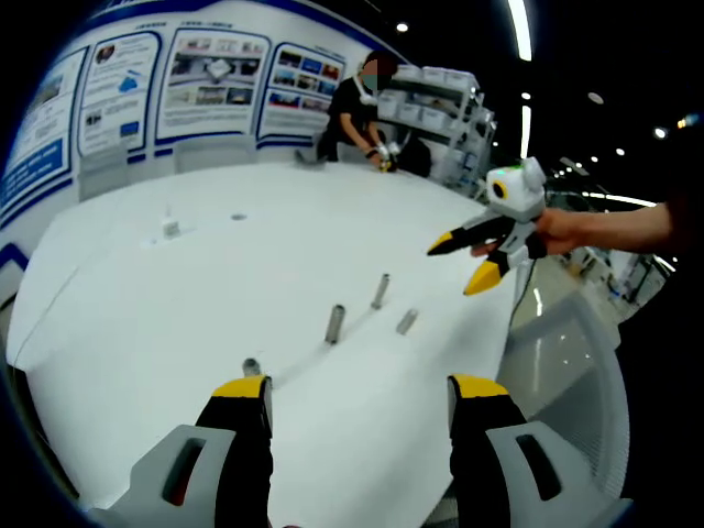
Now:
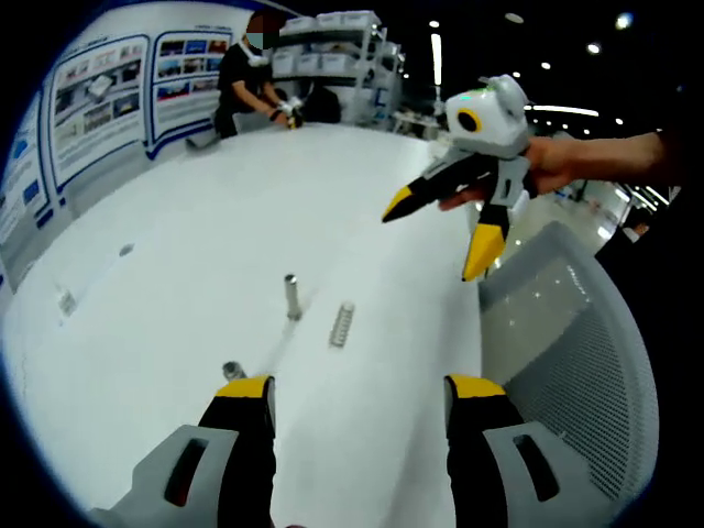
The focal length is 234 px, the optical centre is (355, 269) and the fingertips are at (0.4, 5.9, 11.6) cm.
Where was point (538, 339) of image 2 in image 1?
[546, 390]
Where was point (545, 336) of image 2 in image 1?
[552, 388]
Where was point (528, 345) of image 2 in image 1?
[537, 395]
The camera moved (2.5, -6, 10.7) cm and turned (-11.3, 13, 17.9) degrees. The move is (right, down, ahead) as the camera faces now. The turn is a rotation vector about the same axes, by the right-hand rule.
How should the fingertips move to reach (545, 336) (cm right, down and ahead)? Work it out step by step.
In image 1: (552, 388)
Lens distortion: too large to triangulate
Depth by eye ≈ 20.9 cm
Right of the camera ≈ 23.3 cm
Down from the camera ≈ 8.2 cm
Offset = (right, down, depth) − fingertips = (23.3, 8.2, 20.9) − (0.4, 5.9, 11.6) = (22.9, 2.3, 9.3) cm
Between the fingers? no
